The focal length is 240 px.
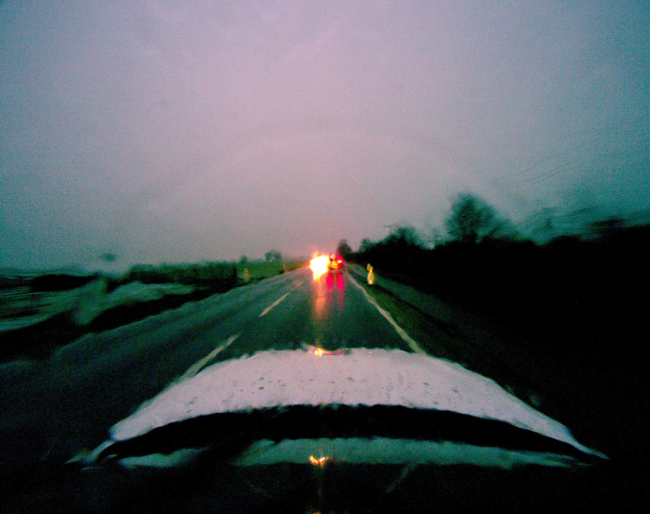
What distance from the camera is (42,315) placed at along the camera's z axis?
12.0 m

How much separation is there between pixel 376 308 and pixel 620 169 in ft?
20.3

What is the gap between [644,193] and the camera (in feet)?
16.6

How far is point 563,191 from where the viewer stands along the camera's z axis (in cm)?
569

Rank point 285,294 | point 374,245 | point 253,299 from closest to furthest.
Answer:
point 253,299 → point 285,294 → point 374,245

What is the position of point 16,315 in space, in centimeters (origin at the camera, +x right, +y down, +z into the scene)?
(-1566, 297, 1218)

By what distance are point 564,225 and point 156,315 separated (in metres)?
11.5

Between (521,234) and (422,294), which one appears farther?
(422,294)

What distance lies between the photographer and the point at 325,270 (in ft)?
80.0

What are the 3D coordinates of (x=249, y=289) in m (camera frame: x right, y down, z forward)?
(-5.81, 2.42, 17.73)

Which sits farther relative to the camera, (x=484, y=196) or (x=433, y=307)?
(x=484, y=196)

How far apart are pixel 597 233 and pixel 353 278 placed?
12890 millimetres

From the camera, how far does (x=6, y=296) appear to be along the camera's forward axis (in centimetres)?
2286

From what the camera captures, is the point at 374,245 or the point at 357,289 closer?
the point at 357,289

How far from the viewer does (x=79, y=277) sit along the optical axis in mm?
30930

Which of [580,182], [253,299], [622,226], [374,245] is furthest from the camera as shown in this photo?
[374,245]

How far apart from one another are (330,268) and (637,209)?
2047 centimetres

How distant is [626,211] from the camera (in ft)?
17.6

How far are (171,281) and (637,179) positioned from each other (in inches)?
1481

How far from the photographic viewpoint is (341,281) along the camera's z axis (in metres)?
24.4

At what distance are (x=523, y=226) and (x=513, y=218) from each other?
1.52 ft

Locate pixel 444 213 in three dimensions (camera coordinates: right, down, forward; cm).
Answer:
(934, -339, 1982)

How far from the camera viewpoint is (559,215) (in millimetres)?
5905
